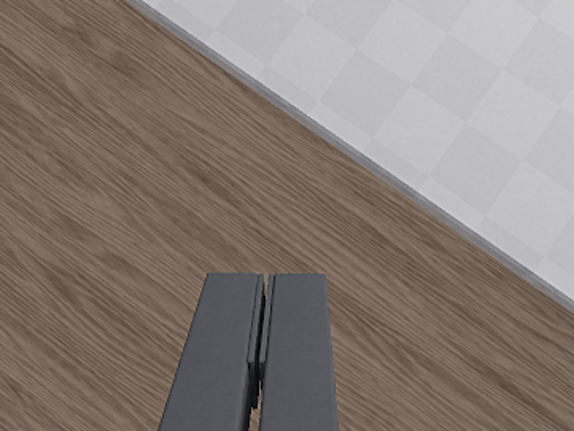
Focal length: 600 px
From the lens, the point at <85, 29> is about 120 centimeters away.
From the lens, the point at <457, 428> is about 105 centimeters away.
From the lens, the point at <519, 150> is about 30 centimeters away.
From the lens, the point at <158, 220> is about 115 centimeters away.
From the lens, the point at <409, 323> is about 107 centimeters away.
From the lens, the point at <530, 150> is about 30 centimeters away.
